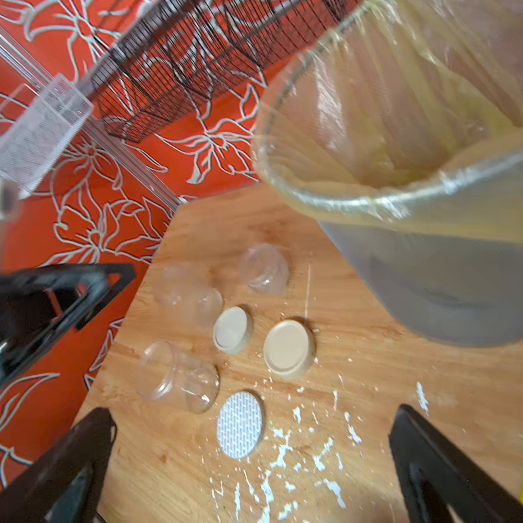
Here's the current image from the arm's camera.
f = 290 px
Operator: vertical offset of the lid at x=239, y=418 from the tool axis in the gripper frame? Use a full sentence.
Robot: For the arm to point straight at the lid at x=239, y=418, its up/down shift in the end effector's frame is 32.1 cm down.
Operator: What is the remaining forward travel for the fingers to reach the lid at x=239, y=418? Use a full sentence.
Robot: Ignoring sideways offset, the lid at x=239, y=418 is ahead of the fingertips along the gripper's pointing direction by 23.4 cm.
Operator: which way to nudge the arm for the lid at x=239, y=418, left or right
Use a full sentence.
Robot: The lateral correction needed for the lid at x=239, y=418 is to the left.
